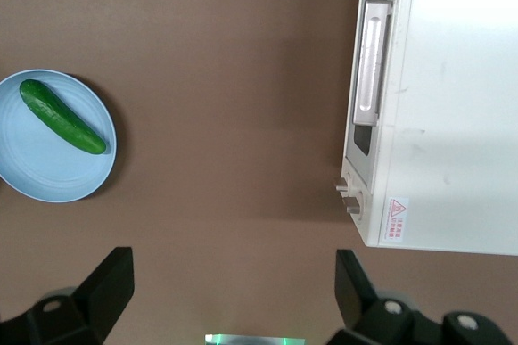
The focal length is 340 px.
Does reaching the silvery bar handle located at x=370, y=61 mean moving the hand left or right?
right

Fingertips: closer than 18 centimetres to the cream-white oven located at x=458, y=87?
no

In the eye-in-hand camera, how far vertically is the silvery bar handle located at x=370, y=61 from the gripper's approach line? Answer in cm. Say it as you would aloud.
up: ten centimetres

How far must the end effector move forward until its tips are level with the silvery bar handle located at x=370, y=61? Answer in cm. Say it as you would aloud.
twenty-three centimetres

